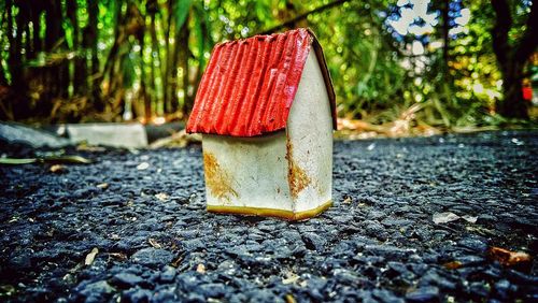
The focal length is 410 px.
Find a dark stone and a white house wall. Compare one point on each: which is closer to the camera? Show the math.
Dark stone: pixel (153, 257), depth ≈ 15.0 cm
White house wall: pixel (310, 141), depth ≈ 17.8 cm
Comparison: 15.0 < 17.8
Closer: dark stone
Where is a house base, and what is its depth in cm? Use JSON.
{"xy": [270, 212], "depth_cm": 18.2}
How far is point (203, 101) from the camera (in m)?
0.188
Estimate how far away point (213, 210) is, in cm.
19.6
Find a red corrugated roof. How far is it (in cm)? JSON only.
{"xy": [254, 84], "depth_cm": 17.9}
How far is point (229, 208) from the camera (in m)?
0.191
